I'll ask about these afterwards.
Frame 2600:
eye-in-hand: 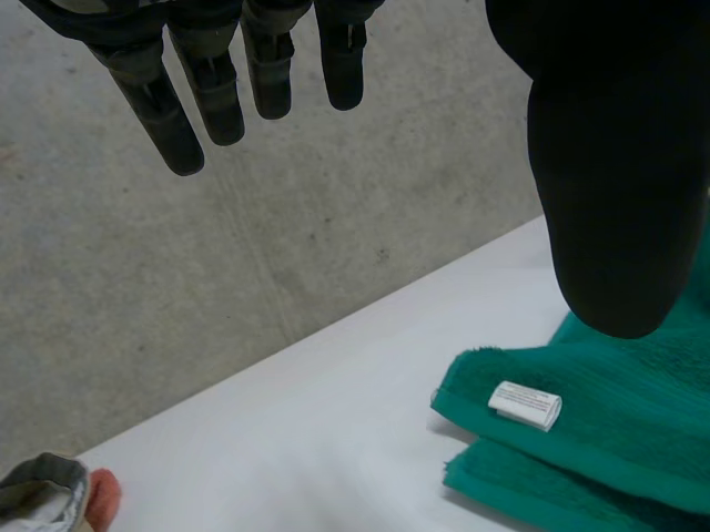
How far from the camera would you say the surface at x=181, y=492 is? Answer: 40.2 centimeters
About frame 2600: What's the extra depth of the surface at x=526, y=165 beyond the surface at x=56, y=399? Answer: 34.4 centimeters
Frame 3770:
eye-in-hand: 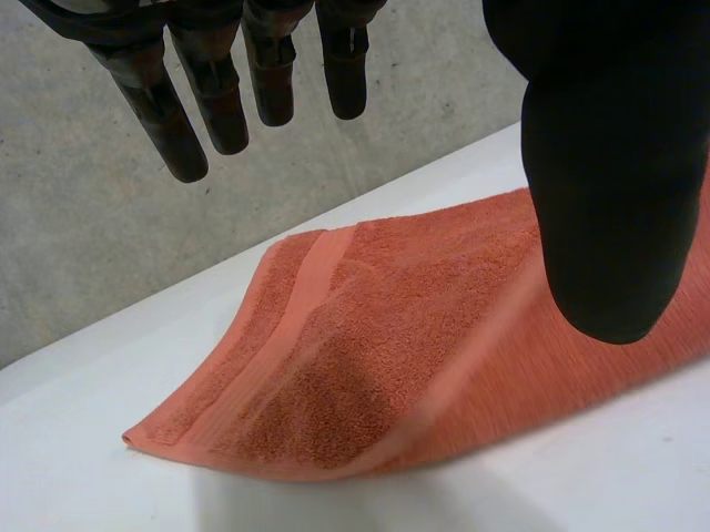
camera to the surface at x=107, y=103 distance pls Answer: 54.0 centimeters
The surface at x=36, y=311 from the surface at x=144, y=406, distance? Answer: 35.7 centimeters
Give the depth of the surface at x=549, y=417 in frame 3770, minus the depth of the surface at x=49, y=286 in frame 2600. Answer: -39.7 centimeters
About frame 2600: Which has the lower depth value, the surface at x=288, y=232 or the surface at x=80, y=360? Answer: the surface at x=80, y=360
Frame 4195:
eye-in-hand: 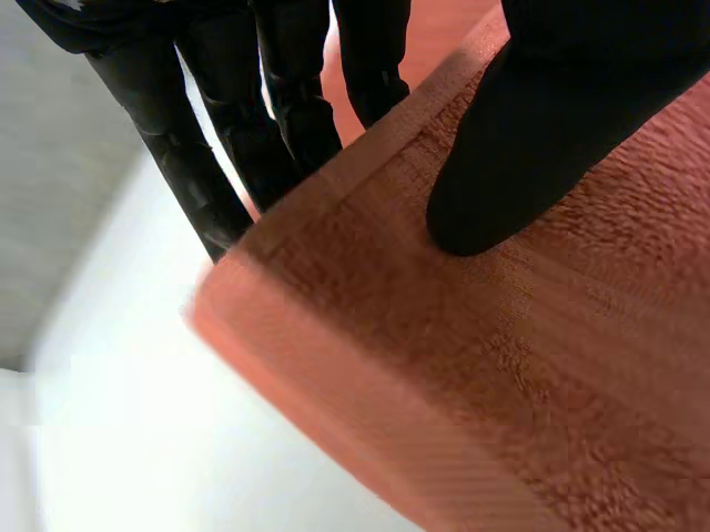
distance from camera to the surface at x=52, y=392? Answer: 41.3 centimeters
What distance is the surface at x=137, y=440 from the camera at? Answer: 27.6 centimeters
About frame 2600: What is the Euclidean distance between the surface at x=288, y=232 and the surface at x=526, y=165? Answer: 54.8 centimeters
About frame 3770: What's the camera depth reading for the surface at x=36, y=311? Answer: 55.5 centimeters
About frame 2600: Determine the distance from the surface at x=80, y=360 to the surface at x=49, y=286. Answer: 11.0 centimeters
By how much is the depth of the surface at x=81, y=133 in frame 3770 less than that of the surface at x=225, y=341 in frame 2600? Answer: 14.8 centimeters
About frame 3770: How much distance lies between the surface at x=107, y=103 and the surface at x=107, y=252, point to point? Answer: 18.9 centimeters
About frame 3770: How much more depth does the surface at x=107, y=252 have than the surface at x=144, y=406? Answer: 26.1 centimeters
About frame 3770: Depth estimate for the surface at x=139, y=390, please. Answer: 34.0 centimeters
